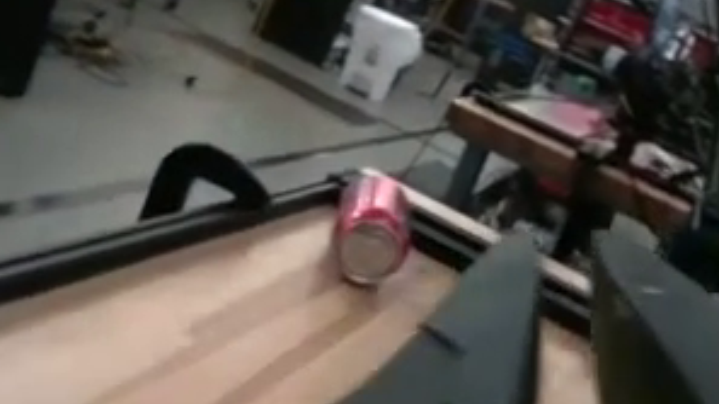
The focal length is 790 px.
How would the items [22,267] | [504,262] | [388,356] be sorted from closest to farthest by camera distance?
[504,262] < [22,267] < [388,356]

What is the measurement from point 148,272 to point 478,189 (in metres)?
1.467

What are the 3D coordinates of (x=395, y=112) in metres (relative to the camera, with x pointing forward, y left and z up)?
(5.415, -0.263, 0.619)

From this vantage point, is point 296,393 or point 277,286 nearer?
point 296,393

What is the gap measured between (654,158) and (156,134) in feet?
7.579

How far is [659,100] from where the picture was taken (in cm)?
173.6

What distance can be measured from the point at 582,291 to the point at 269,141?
3.232 metres

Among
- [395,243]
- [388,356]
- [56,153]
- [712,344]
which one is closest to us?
[712,344]

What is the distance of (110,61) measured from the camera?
419.0cm

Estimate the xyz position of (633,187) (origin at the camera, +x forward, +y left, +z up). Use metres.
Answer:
(1.678, -0.608, 0.030)

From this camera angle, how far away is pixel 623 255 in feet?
0.302

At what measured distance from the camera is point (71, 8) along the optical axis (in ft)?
15.114

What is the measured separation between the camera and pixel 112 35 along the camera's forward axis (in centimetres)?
462.9

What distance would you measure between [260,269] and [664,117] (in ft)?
4.641

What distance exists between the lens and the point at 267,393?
0.487 metres

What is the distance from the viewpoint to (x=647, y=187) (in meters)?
1.708

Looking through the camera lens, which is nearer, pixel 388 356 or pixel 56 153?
pixel 388 356

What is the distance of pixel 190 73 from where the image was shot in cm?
455.5

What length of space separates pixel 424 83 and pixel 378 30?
0.646 meters

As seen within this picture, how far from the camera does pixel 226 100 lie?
4.359 metres

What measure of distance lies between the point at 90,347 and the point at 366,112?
4.728 meters

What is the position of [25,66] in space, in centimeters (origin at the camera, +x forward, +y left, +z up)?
(330.5, 128.7, 54.2)

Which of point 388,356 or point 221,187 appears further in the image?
point 221,187
